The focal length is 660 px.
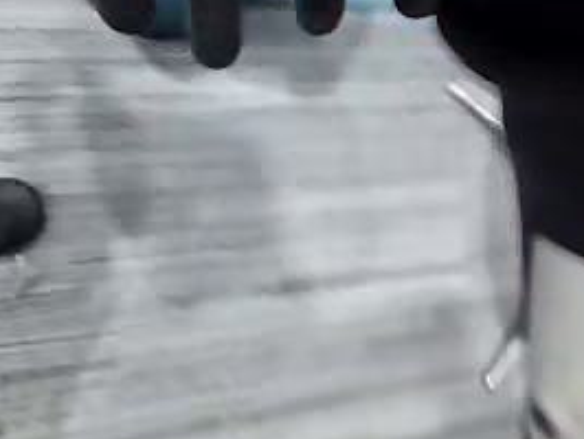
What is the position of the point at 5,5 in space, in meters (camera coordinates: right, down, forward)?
(-0.234, -0.176, 0.527)

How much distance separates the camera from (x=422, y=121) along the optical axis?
0.673m

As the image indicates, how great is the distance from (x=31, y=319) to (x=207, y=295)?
0.482 ft

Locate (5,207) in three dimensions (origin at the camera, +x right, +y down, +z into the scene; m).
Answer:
(-0.224, -0.011, 0.516)

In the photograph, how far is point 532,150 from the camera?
6.3 cm

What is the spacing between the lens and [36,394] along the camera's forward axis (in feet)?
1.791

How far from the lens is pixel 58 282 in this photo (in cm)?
55.0

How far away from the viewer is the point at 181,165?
584mm

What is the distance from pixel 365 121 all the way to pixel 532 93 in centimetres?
60.0

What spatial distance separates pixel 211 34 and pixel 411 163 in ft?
1.702

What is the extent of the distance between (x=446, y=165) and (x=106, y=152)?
0.342 metres

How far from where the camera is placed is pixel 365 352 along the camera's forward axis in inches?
25.78

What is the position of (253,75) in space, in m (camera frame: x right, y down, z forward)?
(-0.036, -0.135, 0.607)

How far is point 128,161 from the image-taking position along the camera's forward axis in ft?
1.862

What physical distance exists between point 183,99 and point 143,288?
0.556 ft

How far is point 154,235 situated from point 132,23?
1.397 feet

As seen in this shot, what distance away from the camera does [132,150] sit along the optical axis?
56.8 cm

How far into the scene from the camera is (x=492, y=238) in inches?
27.82
